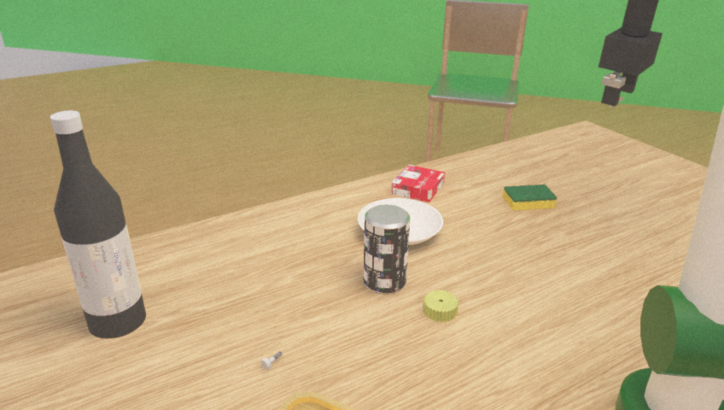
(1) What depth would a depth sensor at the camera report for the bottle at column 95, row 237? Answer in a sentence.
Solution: It's about 685 mm away.
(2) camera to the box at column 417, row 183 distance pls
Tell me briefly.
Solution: 1110 mm.
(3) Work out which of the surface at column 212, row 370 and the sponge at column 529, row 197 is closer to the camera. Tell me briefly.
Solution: Looks like the surface at column 212, row 370.
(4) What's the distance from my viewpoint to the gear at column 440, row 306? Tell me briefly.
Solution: Roughly 797 mm.
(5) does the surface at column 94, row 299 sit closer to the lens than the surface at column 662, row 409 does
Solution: No.
